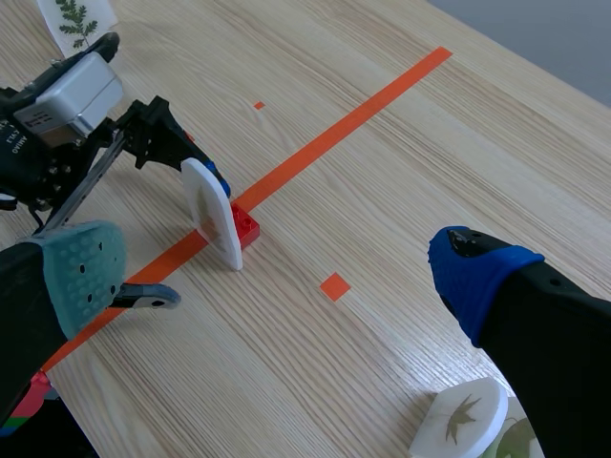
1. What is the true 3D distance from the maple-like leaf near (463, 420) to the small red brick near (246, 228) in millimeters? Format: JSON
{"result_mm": 217}
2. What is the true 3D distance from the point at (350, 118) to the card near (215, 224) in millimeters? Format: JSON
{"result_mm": 205}
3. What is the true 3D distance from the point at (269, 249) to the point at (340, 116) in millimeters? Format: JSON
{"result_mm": 175}
